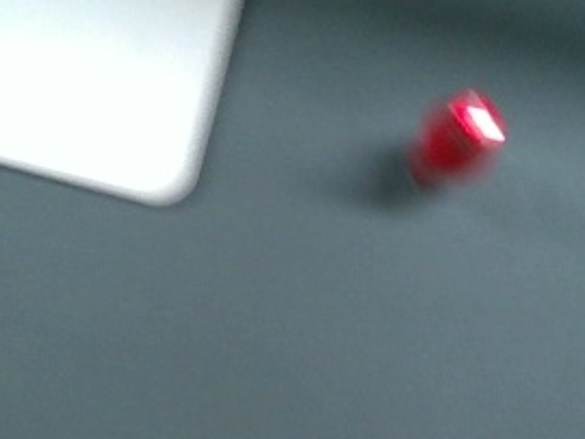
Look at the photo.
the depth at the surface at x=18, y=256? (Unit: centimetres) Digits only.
71.4
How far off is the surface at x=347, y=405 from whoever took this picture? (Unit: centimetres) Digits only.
69.4
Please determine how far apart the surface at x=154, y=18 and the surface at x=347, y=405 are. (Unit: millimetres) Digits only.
366
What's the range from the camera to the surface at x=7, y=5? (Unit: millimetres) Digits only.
736
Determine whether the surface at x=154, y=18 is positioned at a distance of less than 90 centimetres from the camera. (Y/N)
Y
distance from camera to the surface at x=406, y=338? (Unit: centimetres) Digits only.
69.9
